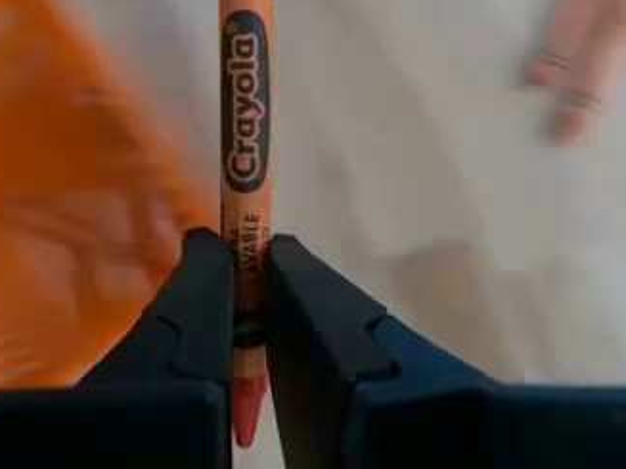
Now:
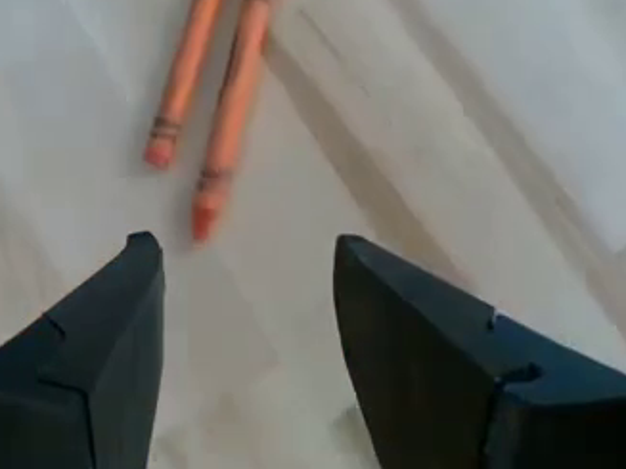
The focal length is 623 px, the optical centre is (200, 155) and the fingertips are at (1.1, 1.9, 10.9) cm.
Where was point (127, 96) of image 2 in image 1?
[517, 32]
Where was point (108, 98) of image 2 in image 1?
[494, 24]
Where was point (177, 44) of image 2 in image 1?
out of view
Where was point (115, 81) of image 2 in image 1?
[502, 9]
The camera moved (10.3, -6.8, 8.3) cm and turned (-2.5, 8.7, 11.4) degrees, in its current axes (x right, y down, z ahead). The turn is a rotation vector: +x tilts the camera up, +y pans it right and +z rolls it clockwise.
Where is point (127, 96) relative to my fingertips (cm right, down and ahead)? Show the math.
Match in image 1: (517, 32)
Lens distortion: small
With the camera's turn undone = (517, 32) rotated by (2.5, -8.7, -11.4) degrees = (378, -37)
Disparity in x = 378 - 127 = 251 px
Pixels from centre = 378 - 200 = 178 px
Depth = (focal length · move right - pixels from centre · move ahead) / disparity = (623 · 10.3 - 178 · 8.3) / 251 = (6416.9 - 1477.4) / 251 = 4939.5 / 251 = 19.7 cm
Right of the camera = (x - centre x) · depth / focal length = (127 - 200) · 19.7 / 623 = -2.3 cm
Down from the camera = (y - centre y) · depth / focal length = (96 - 155) · 19.7 / 623 = -1.9 cm
From the fingertips = (right, down, depth) - fingertips = (-2.3, -1.9, 19.7) - (1.1, 1.9, 10.9) = (-3.4, -3.8, 8.8) cm
Between the fingers? no
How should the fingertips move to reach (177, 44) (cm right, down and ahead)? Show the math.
Match in image 1: out of view, so can't triangulate
Depth by eye ≈ 19.7 cm
Right of the camera = (x - centre x) · depth / focal length = (177 - 200) · 19.7 / 623 = -0.7 cm
Down from the camera = (y - centre y) · depth / focal length = (44 - 155) · 19.7 / 623 = -3.5 cm
From the fingertips = (right, down, depth) - fingertips = (-0.7, -3.5, 19.7) - (1.1, 1.9, 10.9) = (-1.8, -5.4, 8.8) cm
Between the fingers? no
